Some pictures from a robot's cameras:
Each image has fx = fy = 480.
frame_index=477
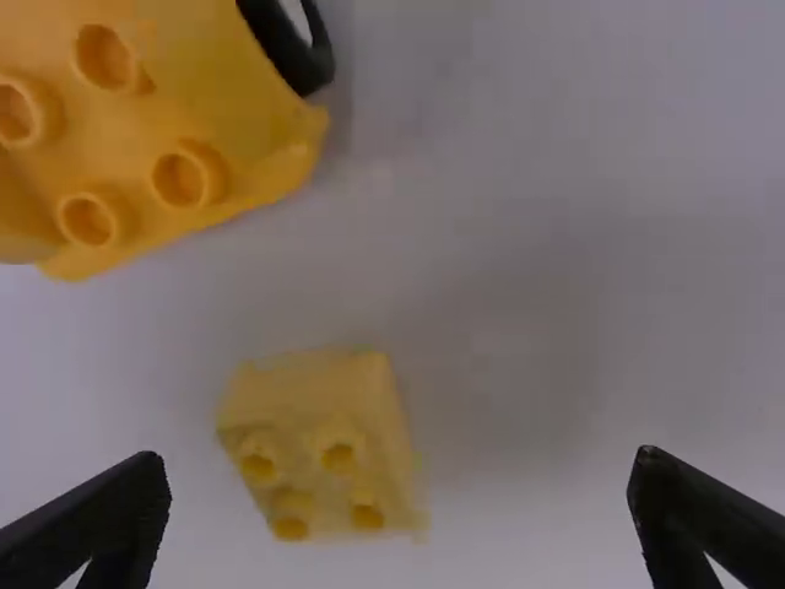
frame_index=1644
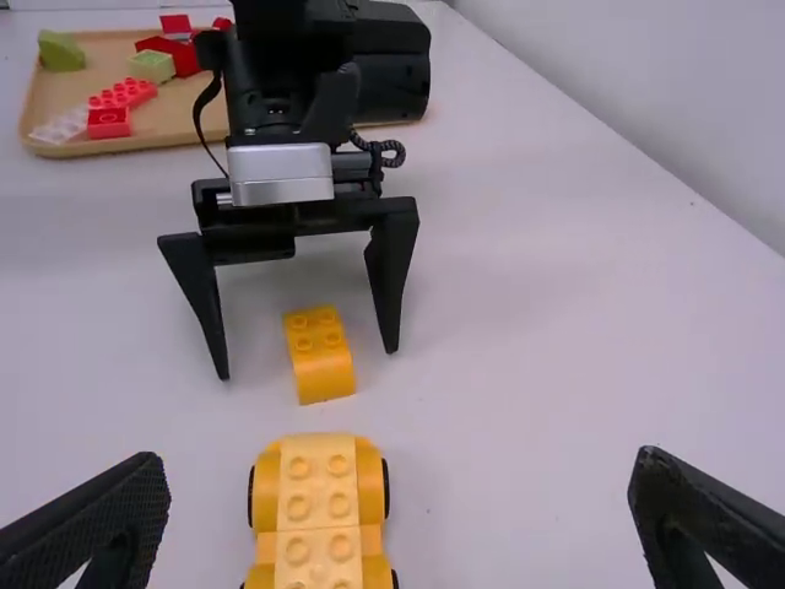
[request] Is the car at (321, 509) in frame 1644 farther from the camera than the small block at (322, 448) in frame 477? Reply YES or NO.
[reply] YES.
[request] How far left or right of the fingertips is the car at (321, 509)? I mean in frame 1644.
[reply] 3.0 centimeters to the left.
